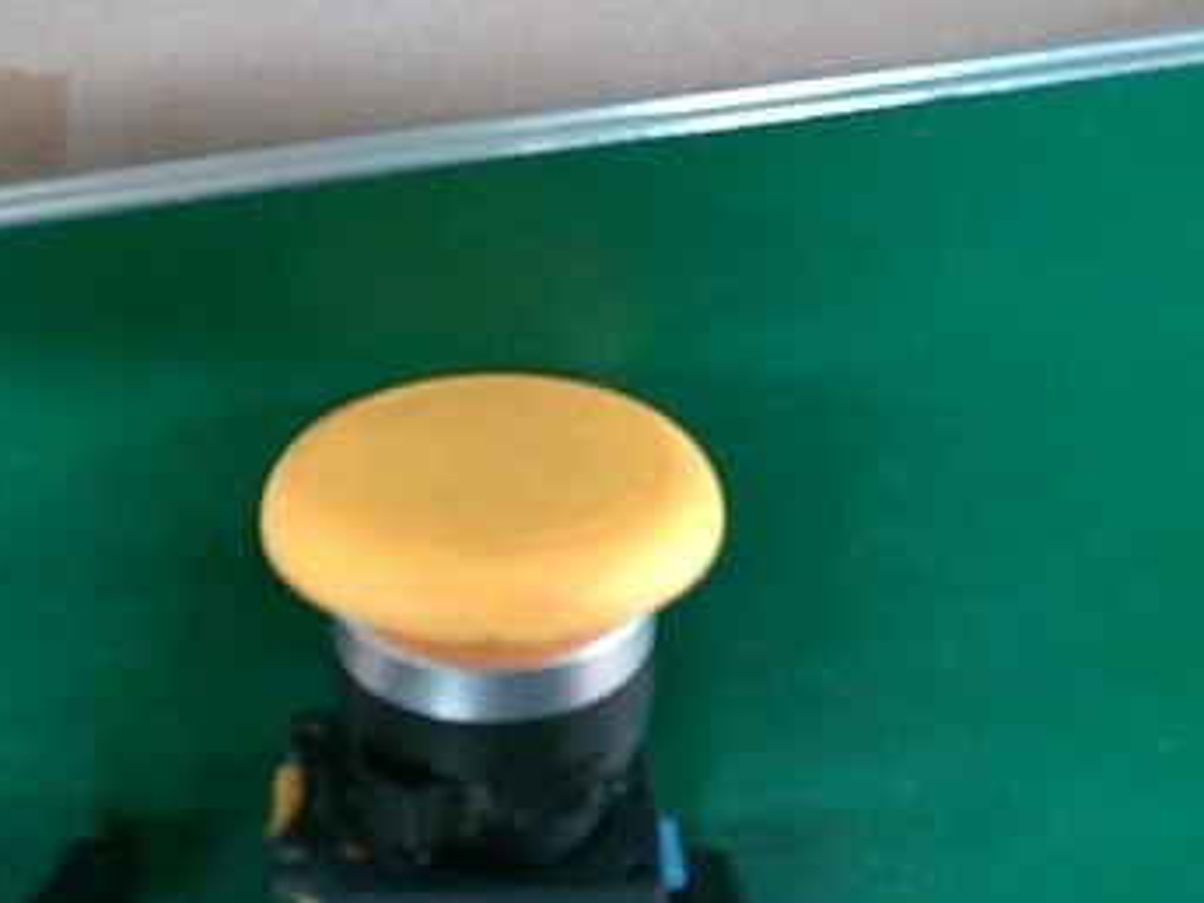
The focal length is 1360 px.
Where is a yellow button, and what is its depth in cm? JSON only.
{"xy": [481, 519], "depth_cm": 11.2}
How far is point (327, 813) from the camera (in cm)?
12.5
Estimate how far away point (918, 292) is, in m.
0.129
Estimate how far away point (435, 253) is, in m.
0.124
